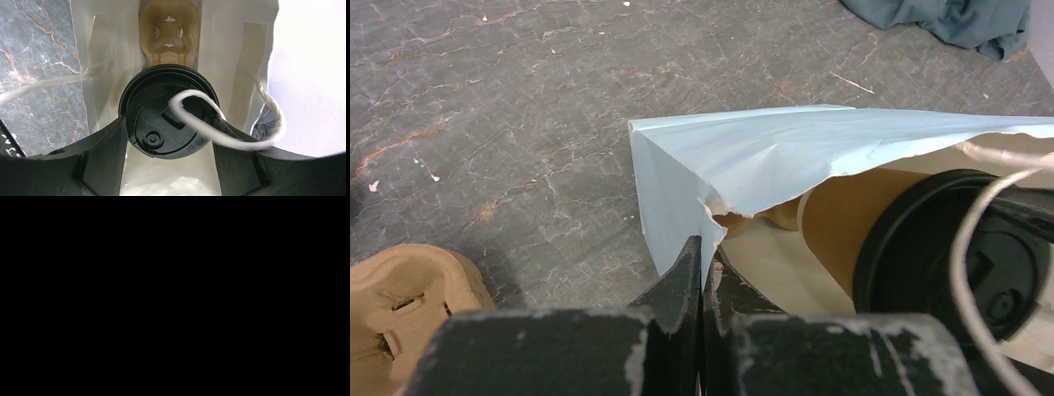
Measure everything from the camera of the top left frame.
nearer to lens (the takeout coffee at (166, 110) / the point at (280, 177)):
the point at (280, 177)
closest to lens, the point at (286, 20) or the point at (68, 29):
the point at (68, 29)
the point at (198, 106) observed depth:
14 cm
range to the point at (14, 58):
26 cm
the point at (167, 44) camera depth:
32 cm
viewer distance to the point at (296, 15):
52 cm
